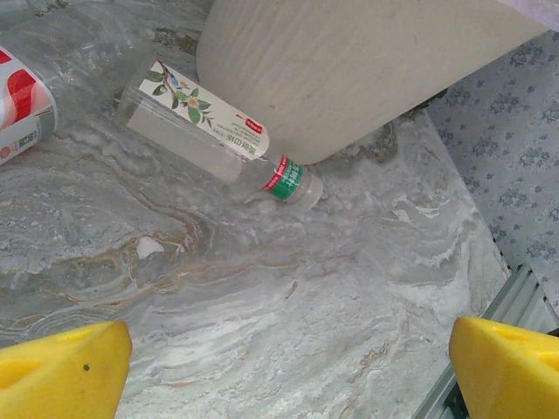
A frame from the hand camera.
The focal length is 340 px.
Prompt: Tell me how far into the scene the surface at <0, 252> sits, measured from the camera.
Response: Approx. 0.233 m

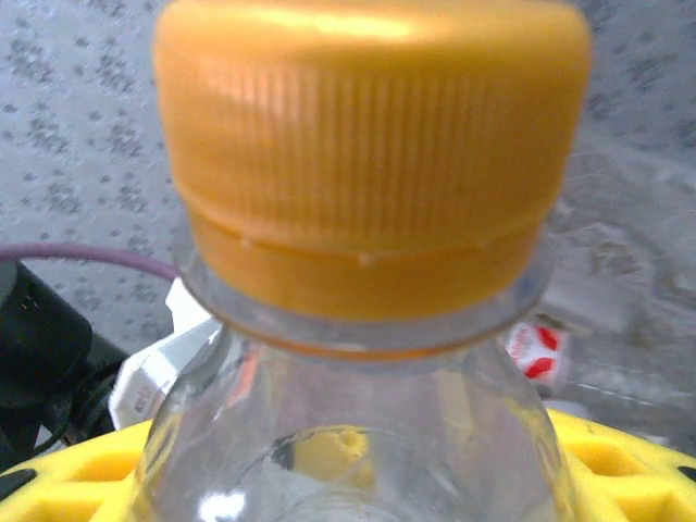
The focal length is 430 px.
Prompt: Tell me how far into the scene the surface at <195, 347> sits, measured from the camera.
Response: Approx. 0.171 m

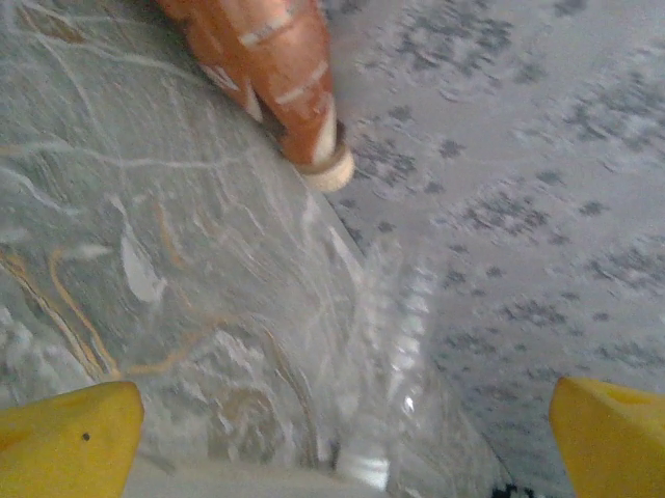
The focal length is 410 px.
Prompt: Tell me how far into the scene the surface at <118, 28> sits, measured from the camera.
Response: Approx. 0.154 m

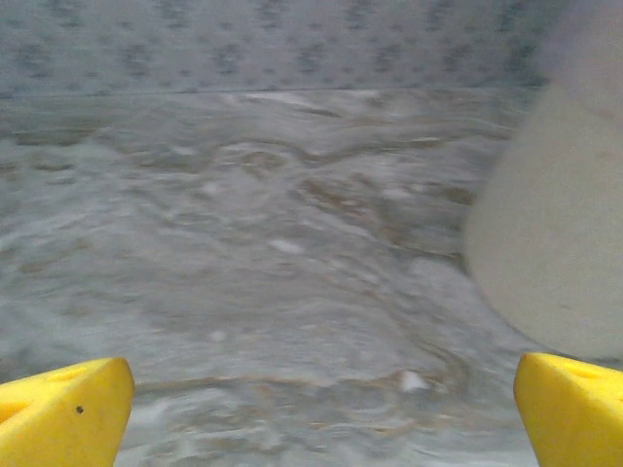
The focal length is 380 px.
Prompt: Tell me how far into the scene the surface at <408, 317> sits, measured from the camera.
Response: Approx. 0.375 m

